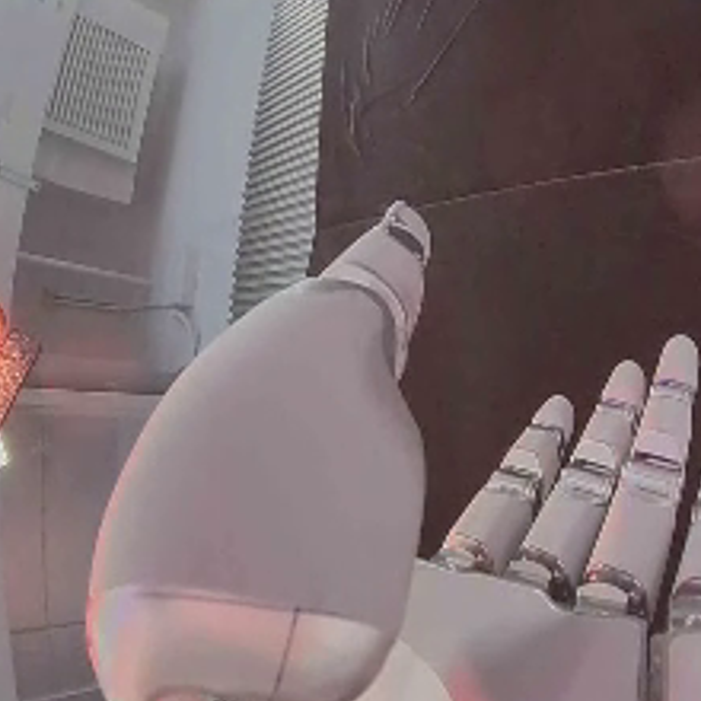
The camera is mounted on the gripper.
Prompt: Is it point column 610, row 329 or point column 81, row 208 that's farther from the camera? Answer in a sentence.
Response: Between point column 610, row 329 and point column 81, row 208, the one lying at greater depth is point column 81, row 208.

Prompt: depth of point column 281, row 151
Answer in a sentence.
Response: The distance from the camera to point column 281, row 151 is 1.50 m.

Prompt: Guess how far point column 638, row 320 is from the lens. Answer in a sentence.
Response: Point column 638, row 320 sits 0.58 m from the camera.

Prompt: Guess how far point column 52, row 520 is from the lens. Answer in a sentence.
Response: The picture puts point column 52, row 520 at a depth of 1.57 m.

Prompt: Which is more close to camera, point column 313, row 173 or point column 224, row 173? Answer in a sentence.
Response: From the camera's viewpoint, the closer of point column 313, row 173 and point column 224, row 173 is point column 313, row 173.

